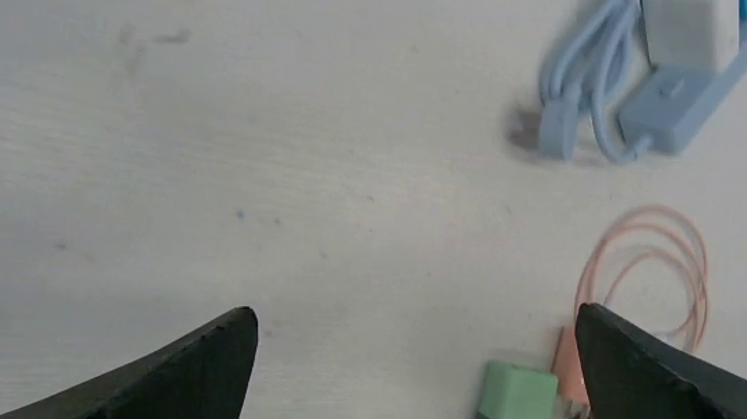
Q: What about the plug at (x=514, y=412), within 0.1 m of the jaw tips?
A: Yes
B: No
A: B
